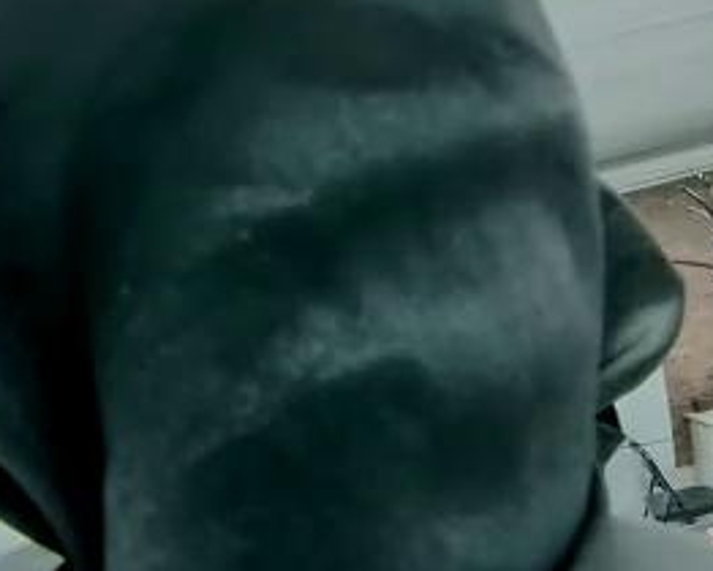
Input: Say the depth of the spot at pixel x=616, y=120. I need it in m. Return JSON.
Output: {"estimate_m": 2.78}
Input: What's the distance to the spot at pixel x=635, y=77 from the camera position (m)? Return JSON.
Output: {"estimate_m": 2.30}
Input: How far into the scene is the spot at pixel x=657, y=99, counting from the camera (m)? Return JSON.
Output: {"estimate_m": 2.51}
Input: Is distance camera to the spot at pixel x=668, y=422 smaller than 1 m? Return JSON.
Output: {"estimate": false}
